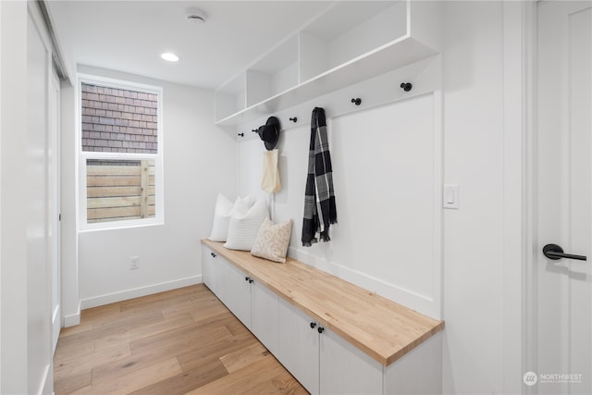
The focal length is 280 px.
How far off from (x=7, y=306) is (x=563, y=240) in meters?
2.09

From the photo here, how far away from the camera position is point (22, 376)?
0.94 m

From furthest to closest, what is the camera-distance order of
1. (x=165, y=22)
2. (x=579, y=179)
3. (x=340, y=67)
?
1. (x=165, y=22)
2. (x=340, y=67)
3. (x=579, y=179)

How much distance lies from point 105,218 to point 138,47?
1762 millimetres

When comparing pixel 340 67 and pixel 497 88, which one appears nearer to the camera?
pixel 497 88

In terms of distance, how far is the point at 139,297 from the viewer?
10.0 ft

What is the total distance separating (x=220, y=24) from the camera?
6.56ft

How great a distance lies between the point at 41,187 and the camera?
131cm

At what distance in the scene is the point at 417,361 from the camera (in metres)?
1.38

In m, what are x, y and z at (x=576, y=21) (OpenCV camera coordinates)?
(1.20, -0.75, 1.19)

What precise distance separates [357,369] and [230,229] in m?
1.93

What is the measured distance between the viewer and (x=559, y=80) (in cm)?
123

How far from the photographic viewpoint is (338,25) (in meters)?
1.95

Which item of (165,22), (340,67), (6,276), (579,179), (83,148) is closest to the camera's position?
(6,276)

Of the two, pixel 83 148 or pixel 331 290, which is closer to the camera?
pixel 331 290

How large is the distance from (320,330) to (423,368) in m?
0.54

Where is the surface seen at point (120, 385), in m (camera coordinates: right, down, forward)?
(-1.12, 1.20, 1.78)

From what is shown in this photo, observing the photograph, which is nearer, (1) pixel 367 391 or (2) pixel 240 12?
(1) pixel 367 391

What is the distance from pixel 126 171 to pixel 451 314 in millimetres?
3244

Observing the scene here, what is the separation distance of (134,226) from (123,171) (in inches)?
23.9

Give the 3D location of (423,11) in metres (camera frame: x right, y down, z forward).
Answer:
(0.63, -0.91, 1.37)

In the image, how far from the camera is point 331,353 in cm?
151

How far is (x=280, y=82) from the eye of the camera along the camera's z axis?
9.20 feet
